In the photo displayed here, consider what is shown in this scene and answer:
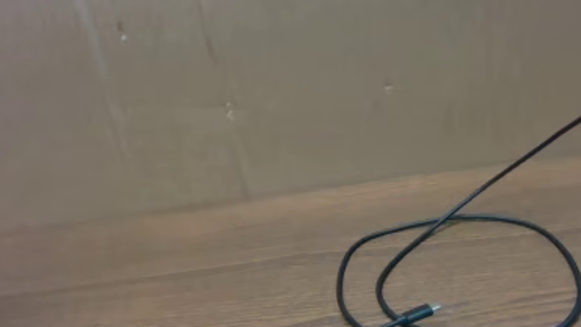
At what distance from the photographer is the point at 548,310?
343 mm

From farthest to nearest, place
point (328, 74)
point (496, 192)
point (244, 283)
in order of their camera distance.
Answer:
point (328, 74) > point (496, 192) > point (244, 283)

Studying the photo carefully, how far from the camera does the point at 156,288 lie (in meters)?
0.499

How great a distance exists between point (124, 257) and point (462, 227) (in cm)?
36.9

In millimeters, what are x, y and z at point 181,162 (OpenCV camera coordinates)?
(-136, 0, 658)

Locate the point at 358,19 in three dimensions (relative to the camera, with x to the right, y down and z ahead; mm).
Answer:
(75, -155, 562)

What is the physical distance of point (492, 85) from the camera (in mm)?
563

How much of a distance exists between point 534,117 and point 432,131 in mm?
117

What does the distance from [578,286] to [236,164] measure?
16.33 inches

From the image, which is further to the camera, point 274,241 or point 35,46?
point 35,46

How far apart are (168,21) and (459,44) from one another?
32.4 cm

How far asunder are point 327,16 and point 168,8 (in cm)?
17.7

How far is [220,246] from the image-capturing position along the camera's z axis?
553 millimetres

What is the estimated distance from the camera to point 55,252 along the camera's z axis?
0.633 m

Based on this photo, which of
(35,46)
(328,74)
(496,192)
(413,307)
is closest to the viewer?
(413,307)

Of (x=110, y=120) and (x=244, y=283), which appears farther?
(x=110, y=120)

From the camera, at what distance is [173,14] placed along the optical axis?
23.35 inches

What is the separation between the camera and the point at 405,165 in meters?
0.613

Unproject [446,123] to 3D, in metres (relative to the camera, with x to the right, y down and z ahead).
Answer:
(0.183, -0.046, 0.587)

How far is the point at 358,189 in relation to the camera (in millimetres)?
610

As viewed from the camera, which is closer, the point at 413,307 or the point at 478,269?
the point at 413,307

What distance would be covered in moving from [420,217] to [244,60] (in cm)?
26.7

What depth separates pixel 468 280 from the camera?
0.398 metres
